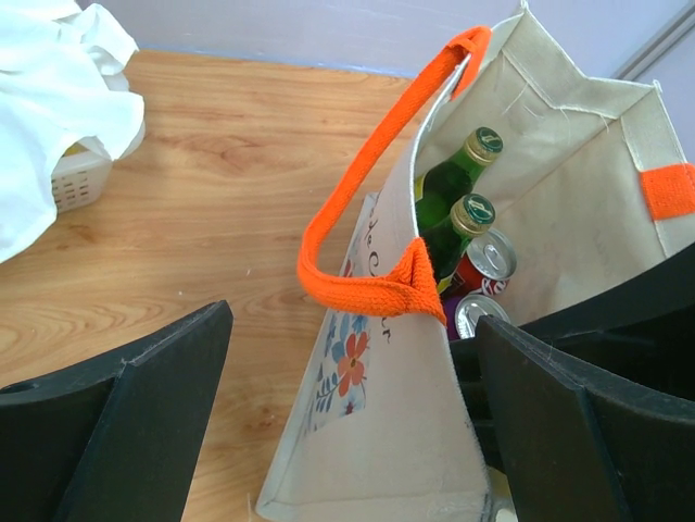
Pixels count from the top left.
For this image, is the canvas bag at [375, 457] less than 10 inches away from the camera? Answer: Yes
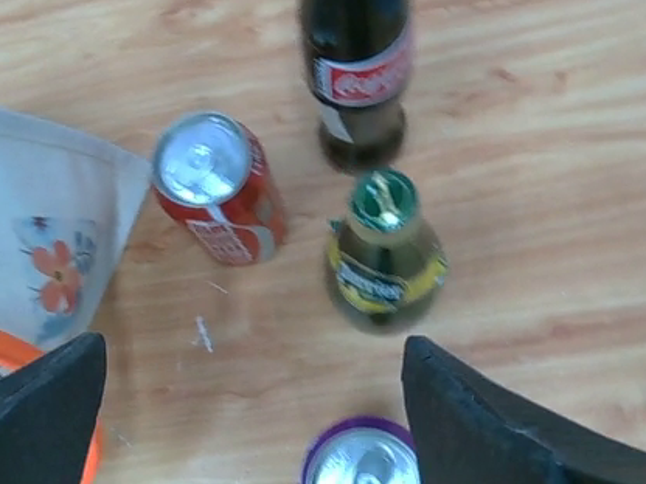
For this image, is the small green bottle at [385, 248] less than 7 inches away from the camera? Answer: No
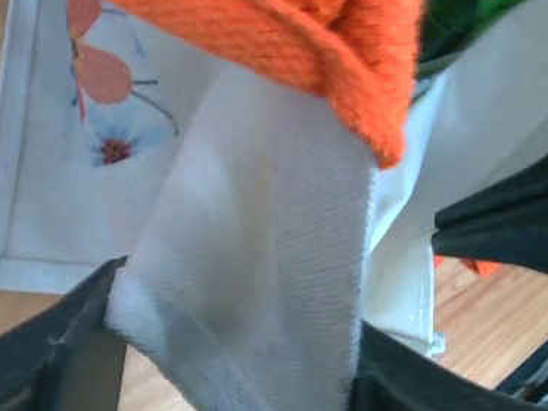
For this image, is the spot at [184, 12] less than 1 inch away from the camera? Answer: No
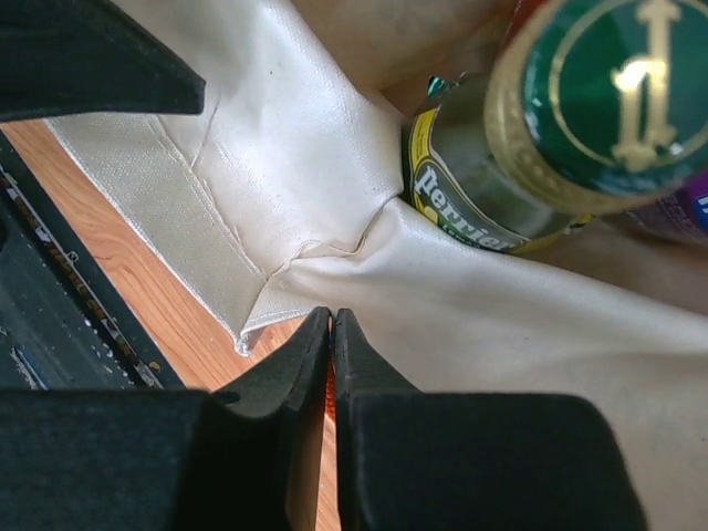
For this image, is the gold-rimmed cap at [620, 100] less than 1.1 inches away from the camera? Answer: No
